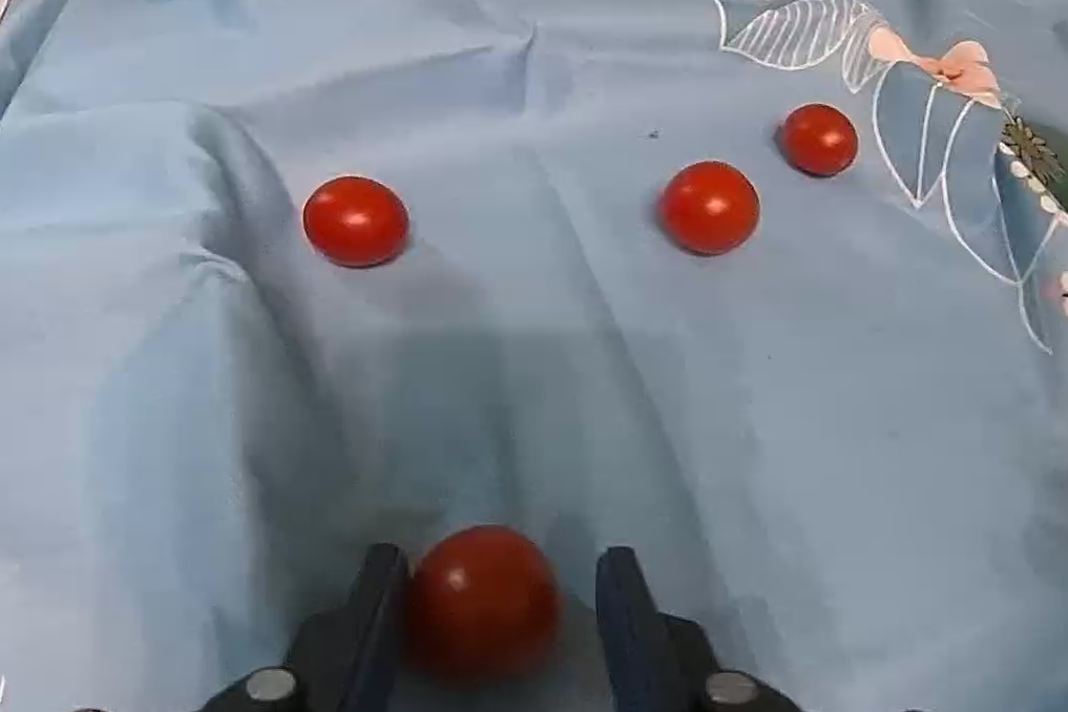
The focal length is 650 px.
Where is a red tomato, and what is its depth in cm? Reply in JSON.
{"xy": [485, 590], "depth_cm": 11.0}
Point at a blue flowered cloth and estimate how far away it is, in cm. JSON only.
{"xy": [59, 424], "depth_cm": 14.0}
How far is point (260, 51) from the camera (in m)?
0.20
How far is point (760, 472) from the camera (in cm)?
15.3
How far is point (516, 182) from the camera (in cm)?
20.0
